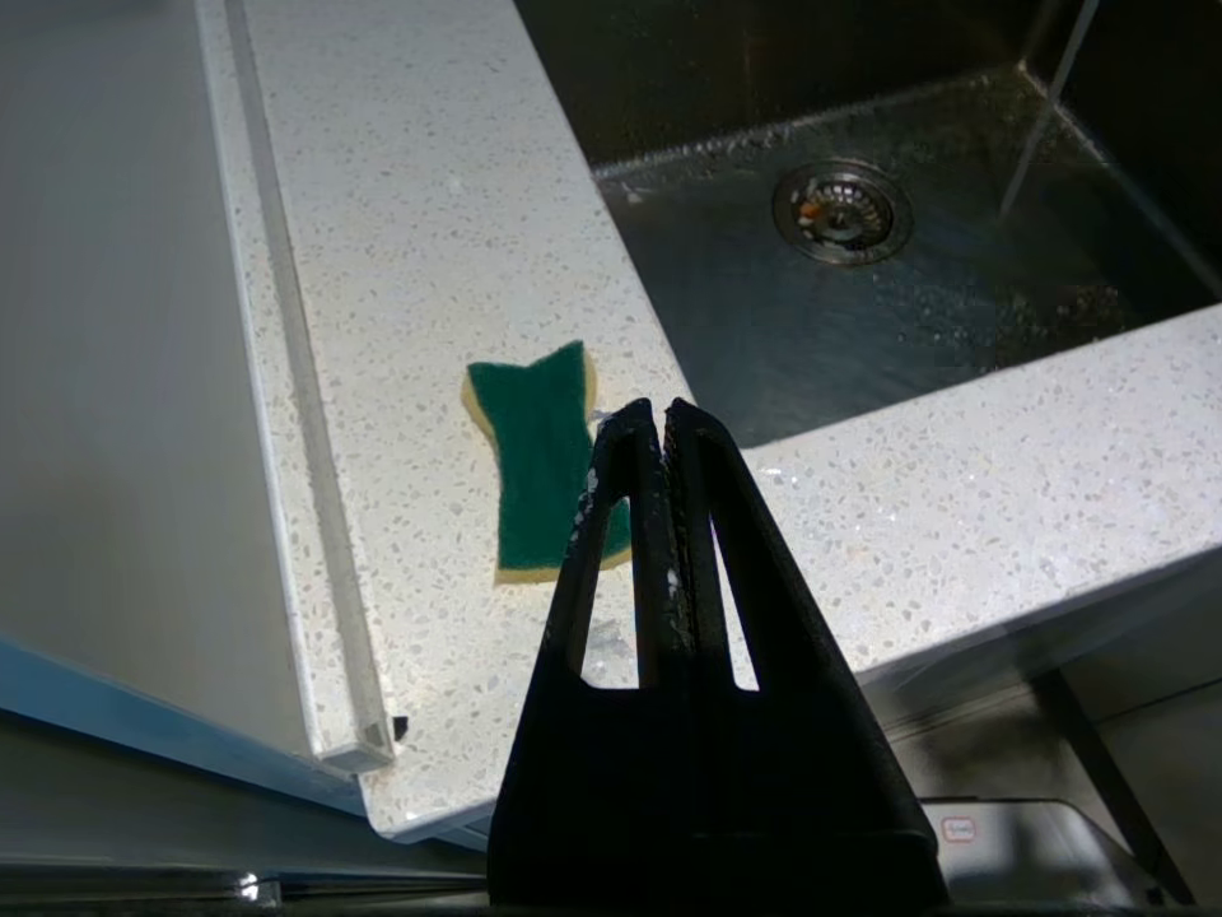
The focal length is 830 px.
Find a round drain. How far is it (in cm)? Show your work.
Pixel: (839, 201)
Edge pixels: (774, 213), (910, 213)
Size in the image = 910 - 774 = 136 px
Actual size: about 11.6 cm
Distance from the camera = focal length * actual size / size in the image = 830 * 11.6 / 136 = 70.8 cm
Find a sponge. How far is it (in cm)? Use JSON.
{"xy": [528, 403], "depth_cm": 35.0}
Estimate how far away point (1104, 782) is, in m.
1.007
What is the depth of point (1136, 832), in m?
0.958
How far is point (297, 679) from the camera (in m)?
0.286
